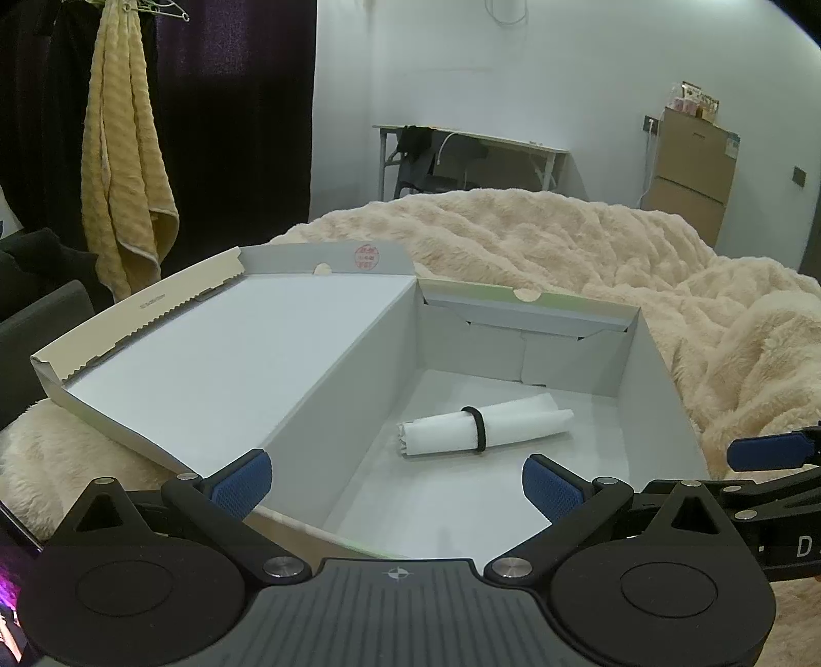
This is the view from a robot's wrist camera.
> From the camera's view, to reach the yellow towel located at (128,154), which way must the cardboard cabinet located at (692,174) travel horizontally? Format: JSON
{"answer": "left"}
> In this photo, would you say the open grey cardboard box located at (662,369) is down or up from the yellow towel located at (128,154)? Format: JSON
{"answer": "down"}
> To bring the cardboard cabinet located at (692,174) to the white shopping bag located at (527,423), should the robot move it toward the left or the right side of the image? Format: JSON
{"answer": "left"}
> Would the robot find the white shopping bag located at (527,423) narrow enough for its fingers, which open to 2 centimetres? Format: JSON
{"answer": false}
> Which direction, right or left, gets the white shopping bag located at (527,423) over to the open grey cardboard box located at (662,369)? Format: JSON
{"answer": "right"}
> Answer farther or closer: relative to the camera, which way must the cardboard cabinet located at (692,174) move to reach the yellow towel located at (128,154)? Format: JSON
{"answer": "closer"}
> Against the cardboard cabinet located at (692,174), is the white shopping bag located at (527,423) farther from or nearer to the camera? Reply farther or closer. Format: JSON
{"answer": "closer"}
